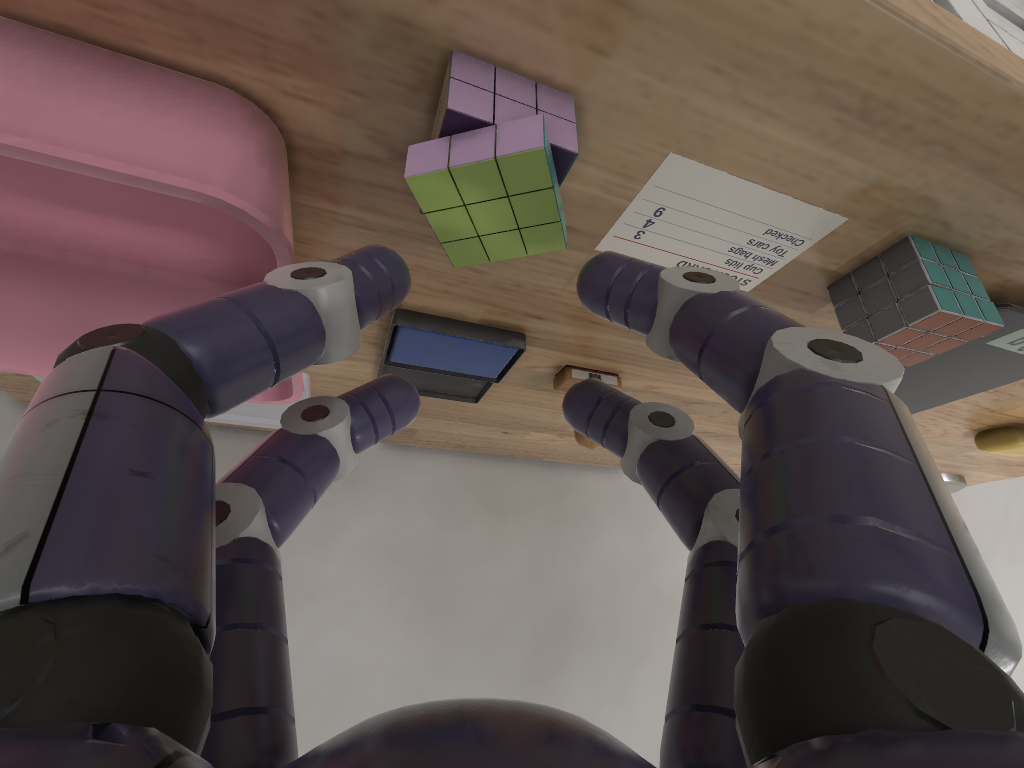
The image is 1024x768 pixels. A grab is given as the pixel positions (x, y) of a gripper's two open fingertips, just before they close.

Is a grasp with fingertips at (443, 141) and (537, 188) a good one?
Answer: No

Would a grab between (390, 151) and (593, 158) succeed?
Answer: Yes

